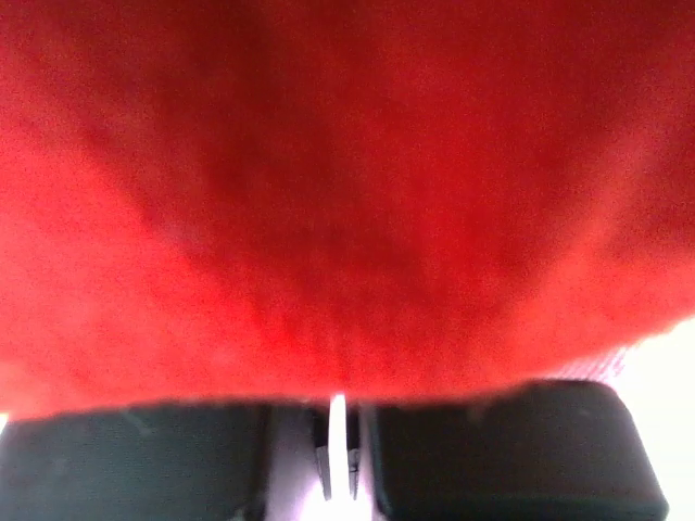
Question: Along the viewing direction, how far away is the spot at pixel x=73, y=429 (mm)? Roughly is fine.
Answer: 32

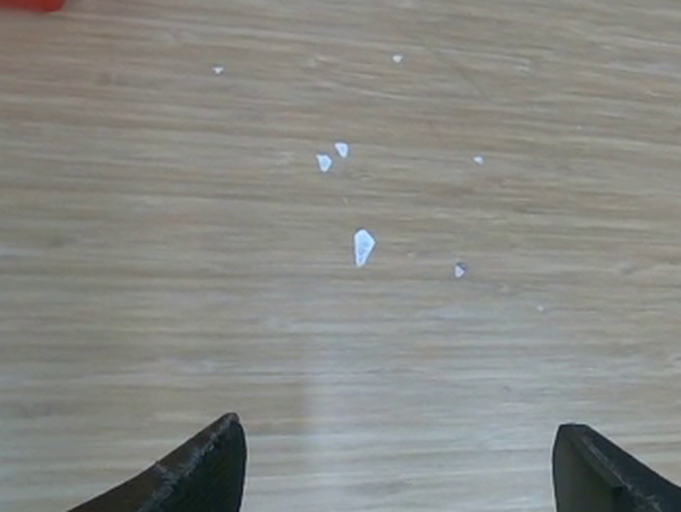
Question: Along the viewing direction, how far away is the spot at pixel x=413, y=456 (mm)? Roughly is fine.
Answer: 341

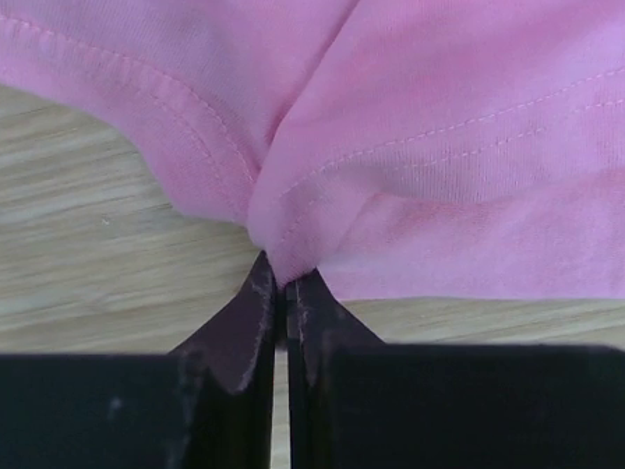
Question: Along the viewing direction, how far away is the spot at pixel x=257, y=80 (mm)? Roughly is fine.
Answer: 134

